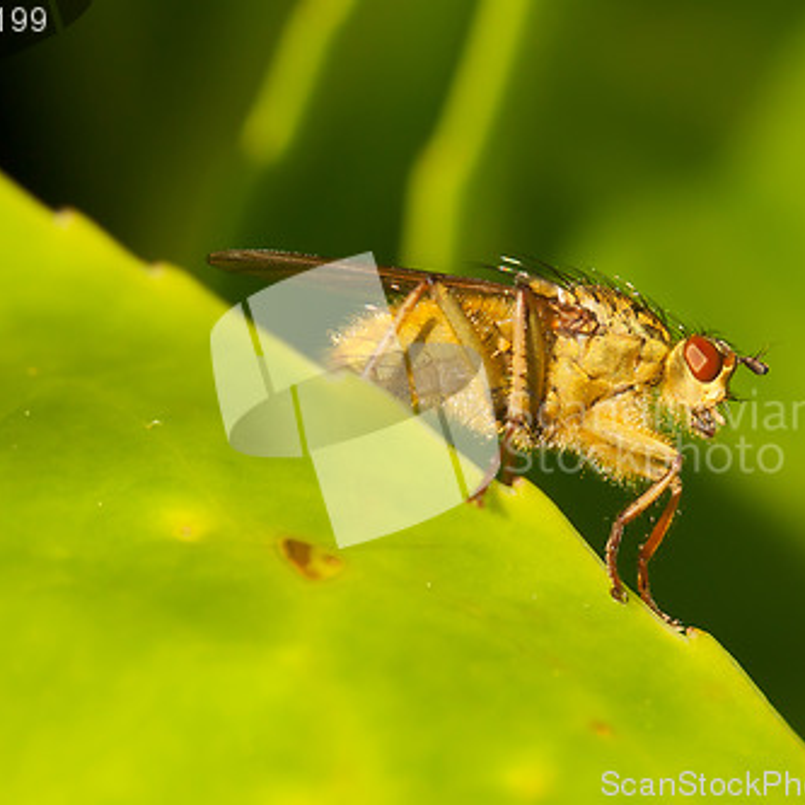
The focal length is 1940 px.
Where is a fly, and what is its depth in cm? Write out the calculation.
Position in the image: (552, 371)
Edges: (213, 255), (711, 433)
Apparent size = √((711 - 213)² + (433 - 255)²) = 529 px
Real size ≈ 1.0 cm
Depth = focal length × real size / apparent size = 1940 × 1.0 / 529 = 3.7 cm
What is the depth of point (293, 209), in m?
0.035
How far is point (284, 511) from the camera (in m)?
0.026
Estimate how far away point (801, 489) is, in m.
0.034
